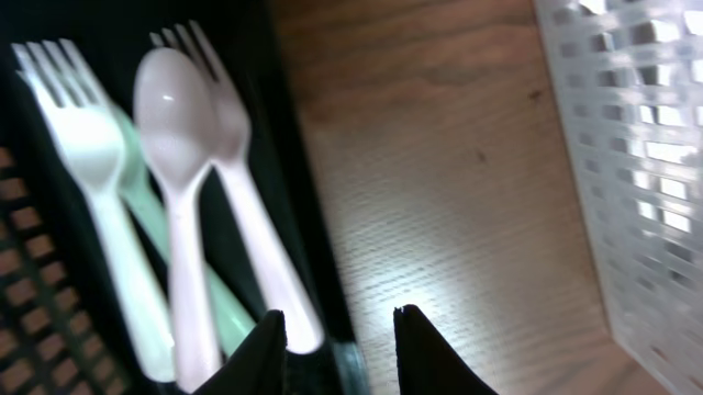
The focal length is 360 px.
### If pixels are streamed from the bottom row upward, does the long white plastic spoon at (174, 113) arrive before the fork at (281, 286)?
no

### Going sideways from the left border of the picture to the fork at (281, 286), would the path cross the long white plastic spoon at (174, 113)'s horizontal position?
yes

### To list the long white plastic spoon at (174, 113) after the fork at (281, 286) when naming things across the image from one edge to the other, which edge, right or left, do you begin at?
right

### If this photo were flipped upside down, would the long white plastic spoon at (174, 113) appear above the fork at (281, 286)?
no

